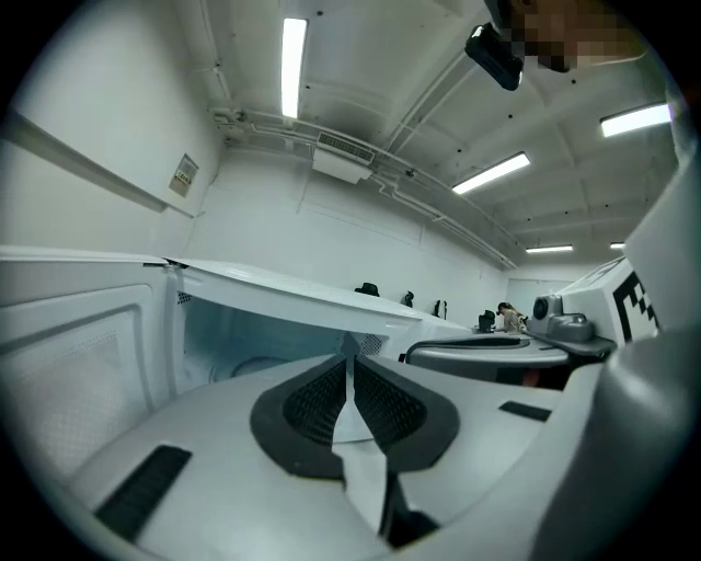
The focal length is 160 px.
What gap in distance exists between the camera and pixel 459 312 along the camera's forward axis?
375.9 centimetres

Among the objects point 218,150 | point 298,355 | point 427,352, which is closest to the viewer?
point 427,352

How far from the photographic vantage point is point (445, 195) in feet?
9.868

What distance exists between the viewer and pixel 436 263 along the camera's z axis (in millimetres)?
3481

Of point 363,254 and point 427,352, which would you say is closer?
point 427,352

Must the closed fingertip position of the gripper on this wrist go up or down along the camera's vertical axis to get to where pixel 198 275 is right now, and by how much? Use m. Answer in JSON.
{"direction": "up", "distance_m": 0.057}

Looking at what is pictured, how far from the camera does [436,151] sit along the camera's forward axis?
224.2cm

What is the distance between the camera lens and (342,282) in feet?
9.680

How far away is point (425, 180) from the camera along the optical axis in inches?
105.79

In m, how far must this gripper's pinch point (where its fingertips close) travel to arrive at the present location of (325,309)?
0.089

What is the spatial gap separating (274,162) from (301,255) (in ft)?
5.976

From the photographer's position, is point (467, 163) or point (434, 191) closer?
point (467, 163)

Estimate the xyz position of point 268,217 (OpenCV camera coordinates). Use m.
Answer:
(-1.359, -1.034, 2.556)

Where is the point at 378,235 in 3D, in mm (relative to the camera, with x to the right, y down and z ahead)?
(560, -835, 3094)

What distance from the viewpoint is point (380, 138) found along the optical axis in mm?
2156

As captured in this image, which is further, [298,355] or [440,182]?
[440,182]

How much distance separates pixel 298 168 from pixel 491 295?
603.2 cm

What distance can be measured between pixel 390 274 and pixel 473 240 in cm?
250.4

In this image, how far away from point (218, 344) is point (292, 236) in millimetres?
2616

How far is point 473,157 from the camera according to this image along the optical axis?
2029 mm

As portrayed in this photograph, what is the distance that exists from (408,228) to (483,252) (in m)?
2.707

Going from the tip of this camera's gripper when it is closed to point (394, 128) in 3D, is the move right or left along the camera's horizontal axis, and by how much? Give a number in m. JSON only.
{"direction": "right", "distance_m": 0.659}

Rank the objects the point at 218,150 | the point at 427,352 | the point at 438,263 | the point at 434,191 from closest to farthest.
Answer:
the point at 427,352 < the point at 218,150 < the point at 434,191 < the point at 438,263

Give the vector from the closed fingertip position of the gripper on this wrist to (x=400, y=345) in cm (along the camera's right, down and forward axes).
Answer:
(6.5, 4.3, 11.3)

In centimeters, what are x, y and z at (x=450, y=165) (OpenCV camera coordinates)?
(187.2, -207.9, 243.0)

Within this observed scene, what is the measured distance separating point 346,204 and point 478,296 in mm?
4236

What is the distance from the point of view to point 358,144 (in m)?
2.034
